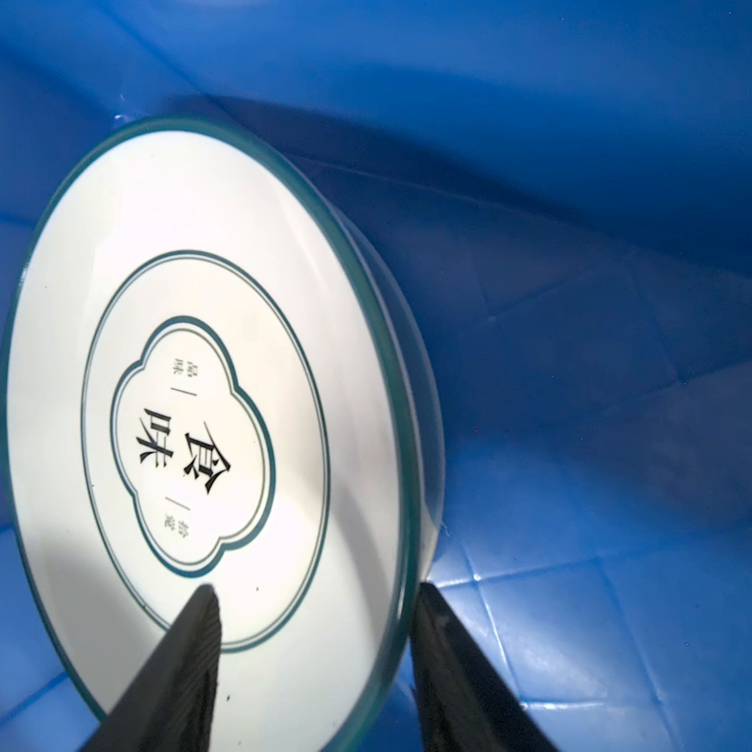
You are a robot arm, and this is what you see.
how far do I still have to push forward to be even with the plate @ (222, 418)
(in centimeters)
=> Roughly 5.4cm.
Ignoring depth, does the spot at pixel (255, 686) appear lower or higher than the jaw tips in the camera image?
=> Lower.
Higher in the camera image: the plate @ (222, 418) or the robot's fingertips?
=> The plate @ (222, 418).
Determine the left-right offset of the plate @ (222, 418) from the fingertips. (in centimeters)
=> Left 2.8cm.
